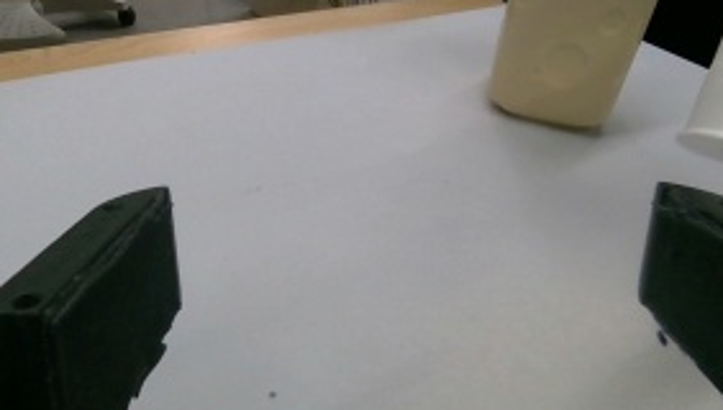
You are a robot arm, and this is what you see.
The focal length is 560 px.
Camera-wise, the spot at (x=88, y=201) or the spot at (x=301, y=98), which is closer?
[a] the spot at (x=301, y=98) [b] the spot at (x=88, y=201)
[b]
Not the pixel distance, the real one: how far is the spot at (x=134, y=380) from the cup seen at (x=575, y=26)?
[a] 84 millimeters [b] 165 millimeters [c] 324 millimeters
[c]
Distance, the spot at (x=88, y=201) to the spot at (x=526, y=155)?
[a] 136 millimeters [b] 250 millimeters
[b]
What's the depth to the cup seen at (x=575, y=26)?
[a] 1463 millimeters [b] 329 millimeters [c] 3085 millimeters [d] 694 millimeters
[b]
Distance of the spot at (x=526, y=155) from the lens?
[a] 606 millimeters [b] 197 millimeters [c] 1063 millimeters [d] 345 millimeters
[d]
